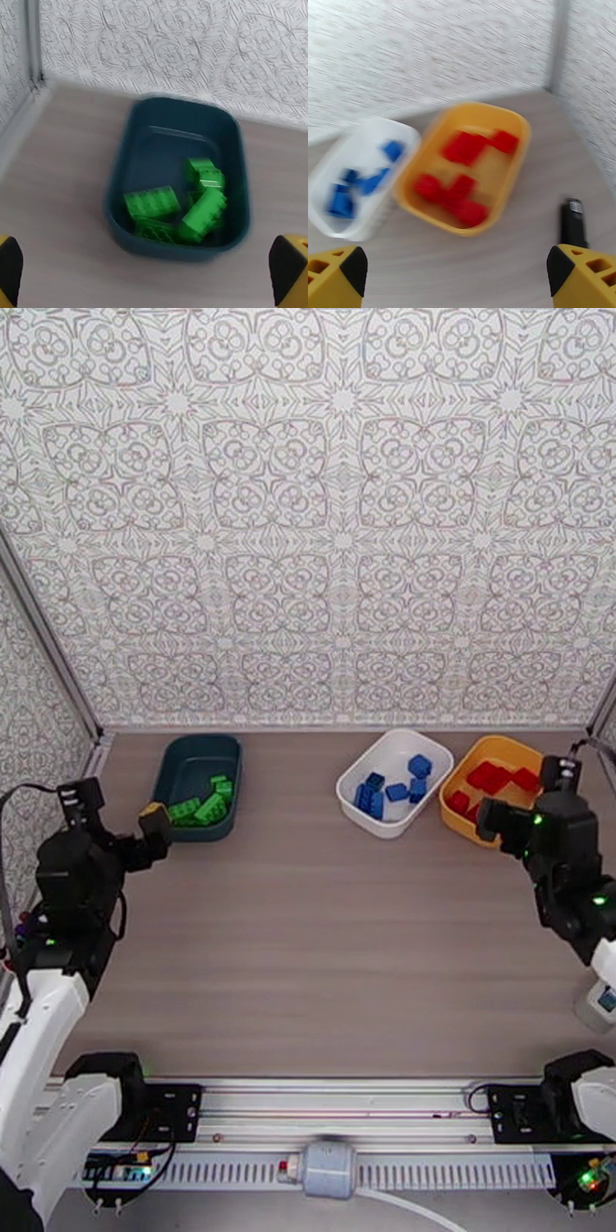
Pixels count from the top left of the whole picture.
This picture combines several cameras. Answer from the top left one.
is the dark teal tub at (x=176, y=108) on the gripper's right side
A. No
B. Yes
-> B
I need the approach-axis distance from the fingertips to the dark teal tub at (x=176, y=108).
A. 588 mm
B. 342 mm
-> B
